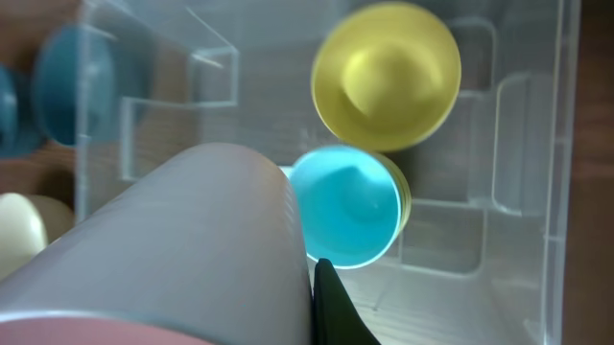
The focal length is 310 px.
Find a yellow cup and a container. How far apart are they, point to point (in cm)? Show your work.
Yellow cup: pixel (387, 71), depth ≈ 29.3 cm
Container: pixel (461, 287), depth ≈ 29.4 cm
Difference across the image ≈ 21.7 cm
Depth difference = 29.4 − 29.3 = 0.1 cm
Total distance = √(difference across the image² + depth difference²) = √(21.7² + 0.1²) = 21.7 cm
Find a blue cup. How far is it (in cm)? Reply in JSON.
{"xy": [348, 195], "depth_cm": 26.4}
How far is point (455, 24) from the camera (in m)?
0.293
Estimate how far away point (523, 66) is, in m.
0.273
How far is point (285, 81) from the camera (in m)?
0.361
